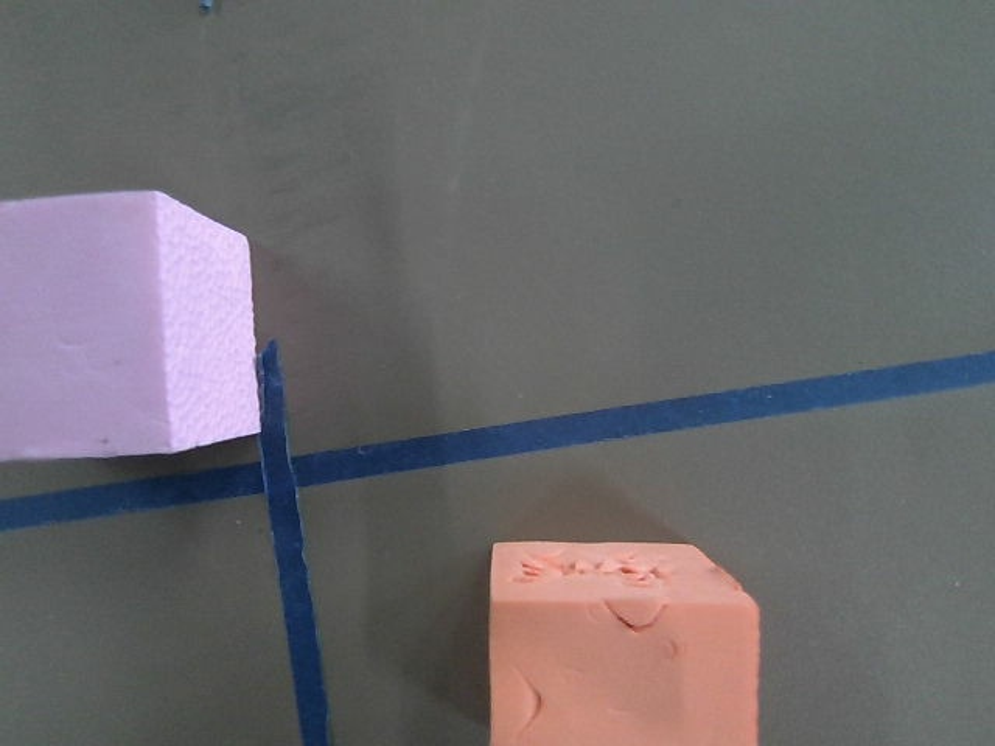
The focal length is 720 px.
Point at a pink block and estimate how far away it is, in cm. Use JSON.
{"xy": [129, 341], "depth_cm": 16.4}
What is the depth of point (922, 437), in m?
0.22
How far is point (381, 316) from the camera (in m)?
0.22
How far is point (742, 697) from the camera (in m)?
0.16
